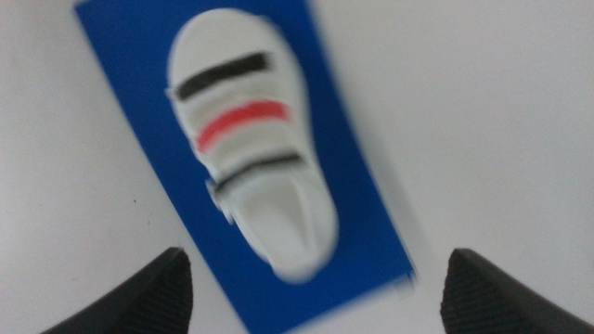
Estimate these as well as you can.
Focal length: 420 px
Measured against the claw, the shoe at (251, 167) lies left.
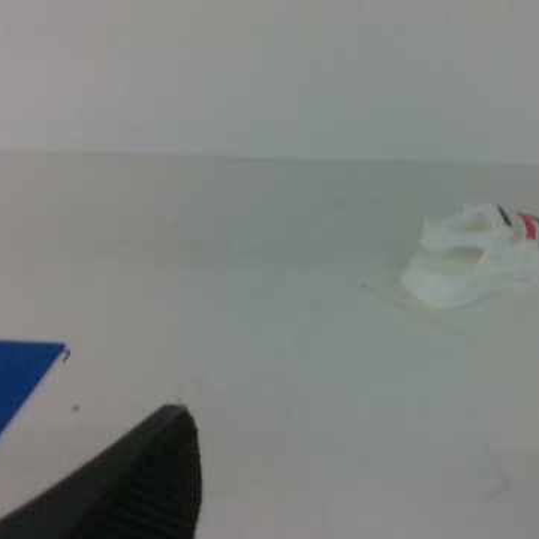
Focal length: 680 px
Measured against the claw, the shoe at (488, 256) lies right.
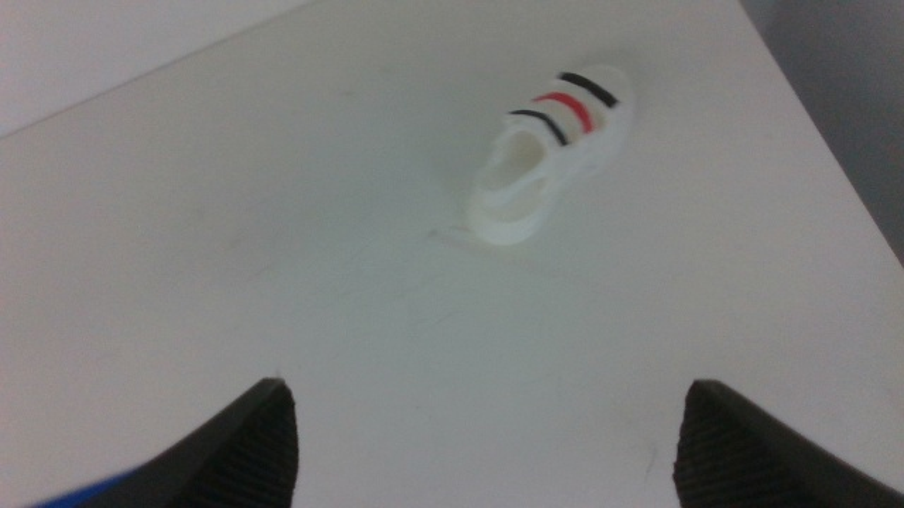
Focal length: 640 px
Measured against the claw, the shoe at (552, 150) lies right.
